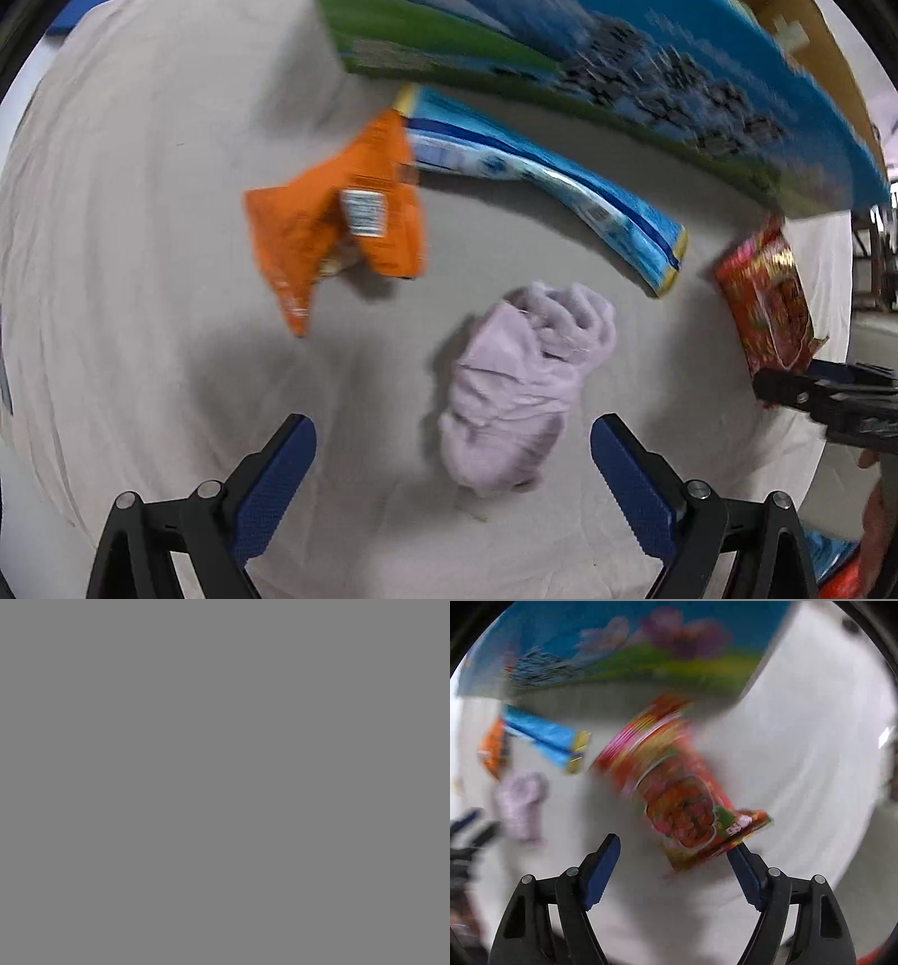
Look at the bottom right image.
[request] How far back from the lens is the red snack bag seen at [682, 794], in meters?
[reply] Depth: 0.083 meters.
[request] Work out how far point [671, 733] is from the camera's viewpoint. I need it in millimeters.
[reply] About 86 millimeters.
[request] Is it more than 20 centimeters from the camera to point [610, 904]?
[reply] no
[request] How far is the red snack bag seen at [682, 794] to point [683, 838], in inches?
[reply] Looks like 0.9 inches.
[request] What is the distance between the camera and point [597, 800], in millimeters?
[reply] About 120 millimeters from the camera.
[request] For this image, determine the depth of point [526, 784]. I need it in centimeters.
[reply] The depth is 12.4 centimeters.
